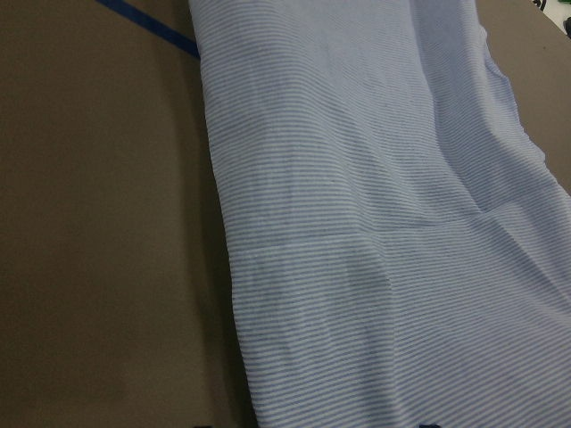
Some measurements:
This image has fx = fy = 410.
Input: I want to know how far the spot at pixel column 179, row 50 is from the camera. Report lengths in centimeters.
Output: 24.0
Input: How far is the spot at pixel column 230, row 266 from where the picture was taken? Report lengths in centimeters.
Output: 19.8
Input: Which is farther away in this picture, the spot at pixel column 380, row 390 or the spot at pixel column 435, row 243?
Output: spot at pixel column 435, row 243
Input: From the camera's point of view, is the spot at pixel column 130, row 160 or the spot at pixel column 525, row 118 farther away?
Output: spot at pixel column 525, row 118
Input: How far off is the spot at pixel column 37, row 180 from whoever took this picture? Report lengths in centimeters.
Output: 18.2
